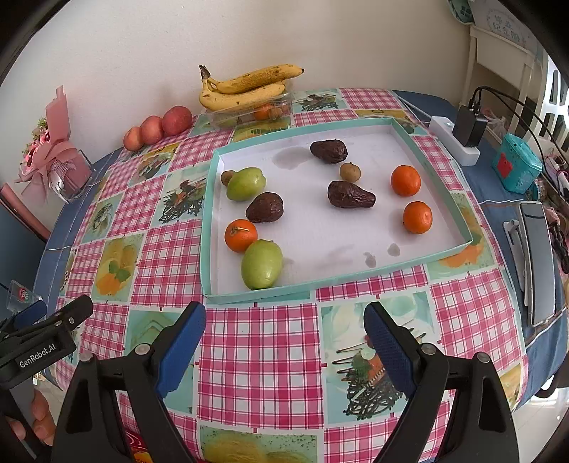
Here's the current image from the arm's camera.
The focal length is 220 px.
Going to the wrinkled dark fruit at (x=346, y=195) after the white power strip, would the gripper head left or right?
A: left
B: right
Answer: A: left
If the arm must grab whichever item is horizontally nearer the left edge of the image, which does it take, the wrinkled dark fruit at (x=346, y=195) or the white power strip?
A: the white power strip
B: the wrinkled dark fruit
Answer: B: the wrinkled dark fruit
